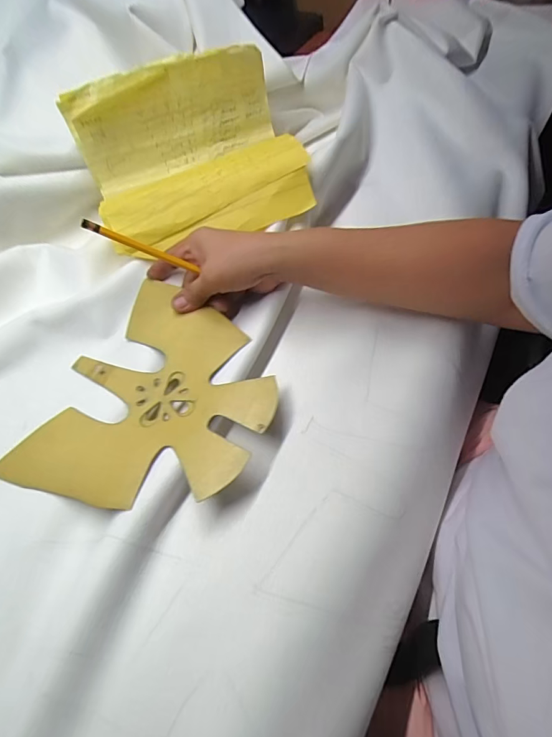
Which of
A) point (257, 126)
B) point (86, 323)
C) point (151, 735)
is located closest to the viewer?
point (151, 735)

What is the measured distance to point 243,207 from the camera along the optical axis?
431mm

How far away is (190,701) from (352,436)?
0.21m

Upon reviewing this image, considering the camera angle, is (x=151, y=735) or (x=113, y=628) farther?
(x=113, y=628)

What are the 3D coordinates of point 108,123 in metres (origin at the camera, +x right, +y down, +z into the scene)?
(-0.182, -0.267, 0.449)

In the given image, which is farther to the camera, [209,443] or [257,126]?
[257,126]

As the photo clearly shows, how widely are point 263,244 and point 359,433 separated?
18.5cm

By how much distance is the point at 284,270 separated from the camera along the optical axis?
1.224ft

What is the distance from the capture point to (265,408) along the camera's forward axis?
341 mm

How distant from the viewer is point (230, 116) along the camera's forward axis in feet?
1.59

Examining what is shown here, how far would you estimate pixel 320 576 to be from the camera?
29.9cm

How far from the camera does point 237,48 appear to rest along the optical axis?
0.43 m

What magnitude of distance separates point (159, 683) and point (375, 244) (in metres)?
0.36

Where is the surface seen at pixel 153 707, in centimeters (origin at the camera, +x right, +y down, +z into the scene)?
(-7.8, 21.5, 26.2)

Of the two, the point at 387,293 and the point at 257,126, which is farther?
the point at 257,126

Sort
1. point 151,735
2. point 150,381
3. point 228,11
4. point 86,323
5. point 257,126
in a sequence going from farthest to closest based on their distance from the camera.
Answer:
1. point 228,11
2. point 257,126
3. point 86,323
4. point 150,381
5. point 151,735

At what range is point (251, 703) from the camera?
0.26 m

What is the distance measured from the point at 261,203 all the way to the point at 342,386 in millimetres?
211

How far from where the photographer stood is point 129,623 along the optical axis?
11.25 inches

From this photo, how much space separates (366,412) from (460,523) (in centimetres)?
11.3

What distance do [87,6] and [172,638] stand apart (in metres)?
0.67

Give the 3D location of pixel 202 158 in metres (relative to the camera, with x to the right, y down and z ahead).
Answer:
(-0.090, -0.254, 0.500)

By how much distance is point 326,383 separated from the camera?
38.4 cm
